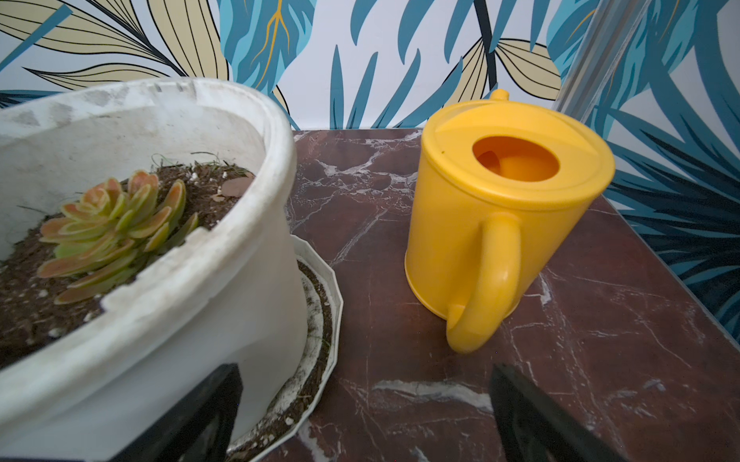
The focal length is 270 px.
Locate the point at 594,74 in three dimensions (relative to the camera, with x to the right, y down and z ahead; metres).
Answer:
(0.302, -0.197, 0.363)

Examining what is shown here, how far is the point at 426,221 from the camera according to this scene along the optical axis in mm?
161

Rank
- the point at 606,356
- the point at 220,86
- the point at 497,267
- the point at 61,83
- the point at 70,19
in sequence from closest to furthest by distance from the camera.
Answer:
the point at 497,267
the point at 220,86
the point at 606,356
the point at 70,19
the point at 61,83

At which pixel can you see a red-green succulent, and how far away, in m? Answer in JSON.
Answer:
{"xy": [110, 227], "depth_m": 0.108}

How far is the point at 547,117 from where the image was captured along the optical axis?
0.15 m

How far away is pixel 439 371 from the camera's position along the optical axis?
0.18 metres

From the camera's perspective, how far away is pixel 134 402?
0.07m

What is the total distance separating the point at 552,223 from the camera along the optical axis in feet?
0.41

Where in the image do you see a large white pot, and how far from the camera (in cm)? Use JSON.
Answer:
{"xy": [220, 281], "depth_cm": 6.6}

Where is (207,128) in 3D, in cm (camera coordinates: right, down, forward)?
(-9.4, -5.5, 15.0)

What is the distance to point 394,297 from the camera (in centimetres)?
21.7

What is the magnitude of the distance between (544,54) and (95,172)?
1.639ft

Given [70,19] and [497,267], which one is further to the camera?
[70,19]

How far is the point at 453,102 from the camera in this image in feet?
1.35

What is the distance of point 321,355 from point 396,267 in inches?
3.61

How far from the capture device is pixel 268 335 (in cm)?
11.9

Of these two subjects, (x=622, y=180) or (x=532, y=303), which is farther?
(x=622, y=180)

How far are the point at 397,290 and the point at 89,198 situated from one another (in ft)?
0.63

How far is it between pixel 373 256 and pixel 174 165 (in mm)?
161
